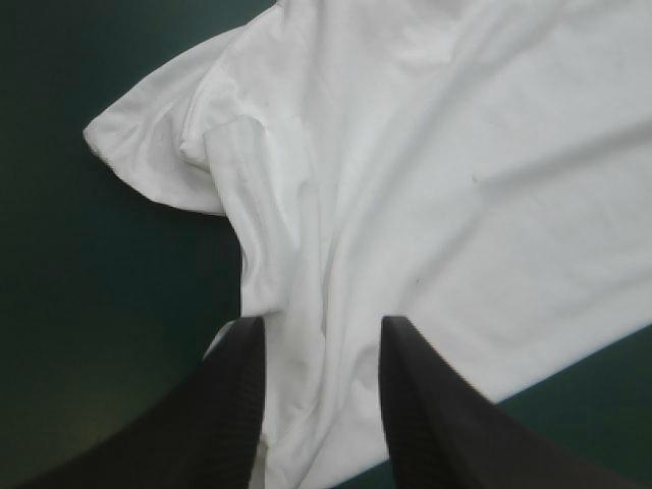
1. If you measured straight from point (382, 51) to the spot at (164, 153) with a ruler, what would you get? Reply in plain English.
It comes to 159 mm.
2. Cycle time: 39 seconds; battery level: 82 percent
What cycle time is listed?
The listed cycle time is 39 seconds.
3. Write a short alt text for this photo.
Rumpled white fabric beneath an open gripper
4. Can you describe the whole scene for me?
A piece of white fabric lies creased and partly folded on a dark green surface. Two dark gripper fingers reach in from the bottom edge of the view, with a gap between them.
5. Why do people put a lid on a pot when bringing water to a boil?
A lid traps heat and steam, so the water boils sooner.
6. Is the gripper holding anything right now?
No, its two dark fingers are open and don't appear to be gripping anything.
